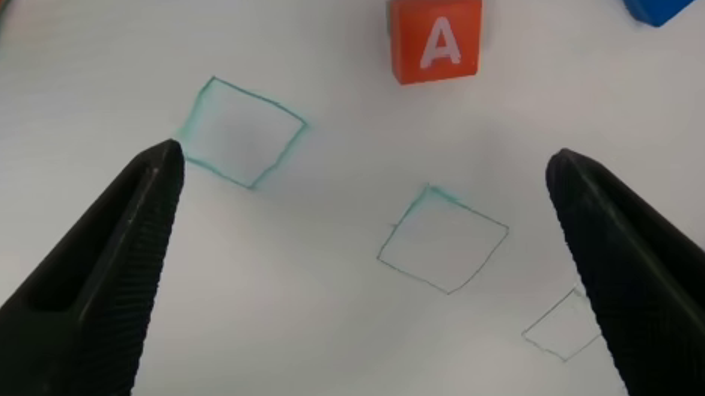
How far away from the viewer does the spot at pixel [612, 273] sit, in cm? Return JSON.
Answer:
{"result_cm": 9.7}
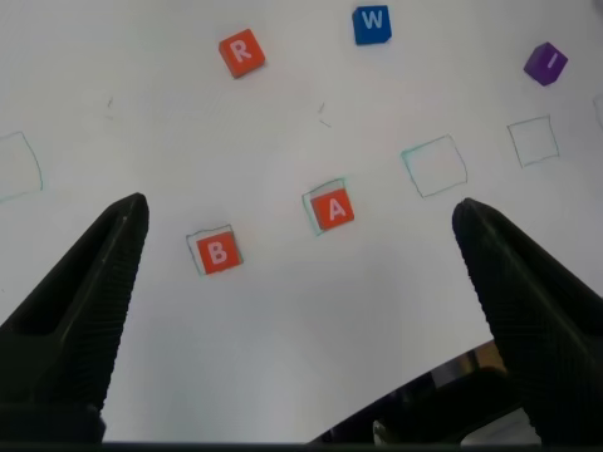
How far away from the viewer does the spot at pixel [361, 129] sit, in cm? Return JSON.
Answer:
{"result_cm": 38.7}
